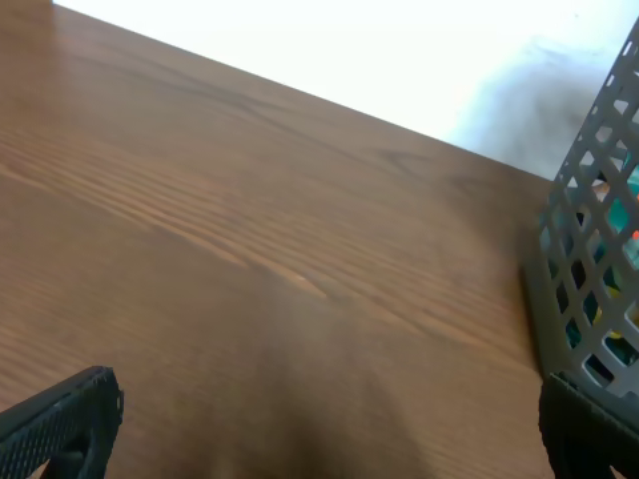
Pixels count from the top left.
Looking at point 427,117 and point 422,230, the one further back is point 427,117.
The distance between the lens and point 60,273 is 27 centimetres.
The camera's distance to point 356,27 is greater than its distance to point 189,242 by 21 centimetres.
